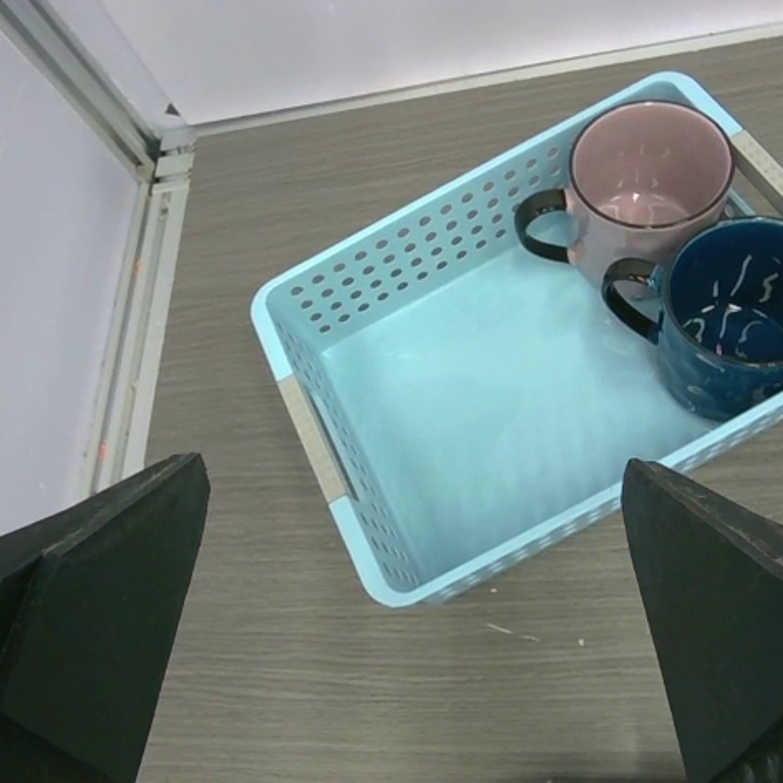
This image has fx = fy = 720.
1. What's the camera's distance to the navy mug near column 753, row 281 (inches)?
15.9 in
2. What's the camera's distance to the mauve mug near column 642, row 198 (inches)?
17.5 in
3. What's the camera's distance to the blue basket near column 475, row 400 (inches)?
18.1 in
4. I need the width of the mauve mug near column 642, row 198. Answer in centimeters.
10.9 cm
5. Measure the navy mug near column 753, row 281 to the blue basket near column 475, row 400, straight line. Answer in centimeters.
17.7 cm
